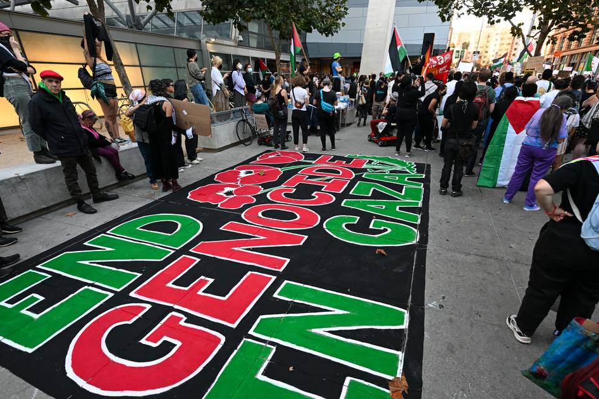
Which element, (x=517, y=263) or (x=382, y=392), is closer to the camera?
(x=382, y=392)

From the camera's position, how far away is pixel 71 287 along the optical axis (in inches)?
139

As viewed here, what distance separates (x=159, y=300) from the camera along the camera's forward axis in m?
3.28

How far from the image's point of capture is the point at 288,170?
25.0 ft

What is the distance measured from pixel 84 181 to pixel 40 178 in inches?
28.9

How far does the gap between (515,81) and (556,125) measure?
591cm

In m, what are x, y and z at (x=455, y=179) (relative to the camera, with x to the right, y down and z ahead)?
(3.11, -0.39, 6.04)

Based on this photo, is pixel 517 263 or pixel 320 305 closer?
pixel 320 305

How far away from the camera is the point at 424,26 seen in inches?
1018

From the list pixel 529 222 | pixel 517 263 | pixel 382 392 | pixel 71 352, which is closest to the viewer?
pixel 382 392

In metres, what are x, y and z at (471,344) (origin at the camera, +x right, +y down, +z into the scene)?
(1.56, 1.32, 2.66)

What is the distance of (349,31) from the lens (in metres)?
28.4

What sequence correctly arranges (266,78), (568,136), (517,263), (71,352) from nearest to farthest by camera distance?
1. (71,352)
2. (517,263)
3. (568,136)
4. (266,78)

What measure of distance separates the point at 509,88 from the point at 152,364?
26.2ft

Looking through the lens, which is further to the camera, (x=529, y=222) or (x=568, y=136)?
(x=568, y=136)

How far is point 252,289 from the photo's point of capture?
341 centimetres

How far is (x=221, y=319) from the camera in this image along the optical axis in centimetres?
299

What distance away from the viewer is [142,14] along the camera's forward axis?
19804mm

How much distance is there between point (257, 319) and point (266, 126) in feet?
26.6

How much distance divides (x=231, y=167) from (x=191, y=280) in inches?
183

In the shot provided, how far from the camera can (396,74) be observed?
12014 millimetres

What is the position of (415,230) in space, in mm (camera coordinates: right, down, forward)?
(1819, 495, 4714)

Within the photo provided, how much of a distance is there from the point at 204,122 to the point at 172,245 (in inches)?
117
